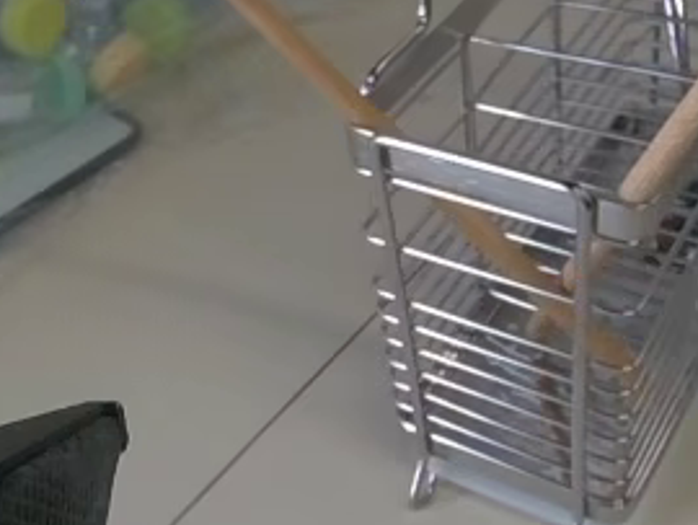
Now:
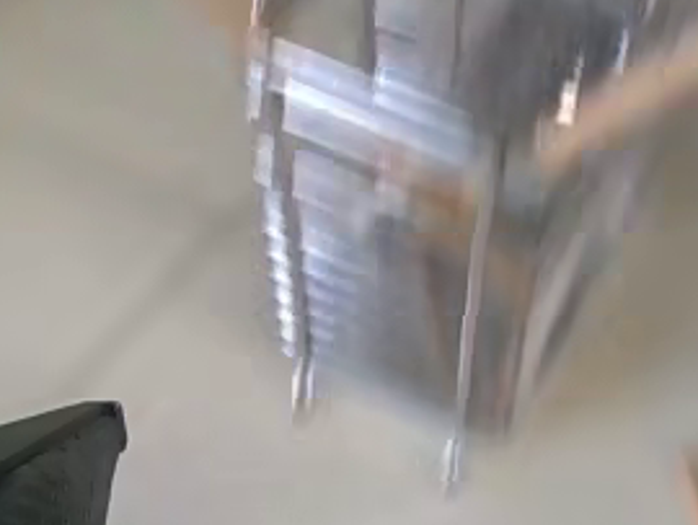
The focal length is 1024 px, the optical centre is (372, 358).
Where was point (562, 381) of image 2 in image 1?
[685, 470]
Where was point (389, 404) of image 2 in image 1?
[509, 498]
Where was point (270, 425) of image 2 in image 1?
[392, 520]
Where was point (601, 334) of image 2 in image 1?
out of view
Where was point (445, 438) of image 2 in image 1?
out of view
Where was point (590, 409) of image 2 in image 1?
out of view
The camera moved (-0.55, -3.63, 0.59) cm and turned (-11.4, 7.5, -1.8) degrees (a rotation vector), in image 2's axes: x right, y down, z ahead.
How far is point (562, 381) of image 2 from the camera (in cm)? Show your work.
Same point in image 1: (685, 470)
Lens distortion: small
Corrected for the turn = (685, 470) rotated by (11.4, -7.5, 1.8) degrees = (542, 272)
Disparity in y = 272 - 381 = -109 px
Pixels from centre = 272 - 358 = -86 px
Depth = (focal length * move down - pixels from centre * move ahead) / disparity = (1024 * (-3.63) - (-86) * 0.59) / (-109) = (-3717.12 - (-50.74)) / (-109) = -3666.38 / (-109) = 33.6 cm
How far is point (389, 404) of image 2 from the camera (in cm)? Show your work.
Same point in image 1: (509, 498)
Lens distortion: small
Corrected for the turn = (509, 498) rotated by (11.4, -7.5, 1.8) degrees = (372, 295)
Disparity in y = 295 - 404 = -109 px
Pixels from centre = 295 - 358 = -63 px
Depth = (focal length * move down - pixels from centre * move ahead) / disparity = (1024 * (-3.63) - (-63) * 0.59) / (-109) = (-3717.12 - (-37.17)) / (-109) = -3679.95 / (-109) = 33.8 cm
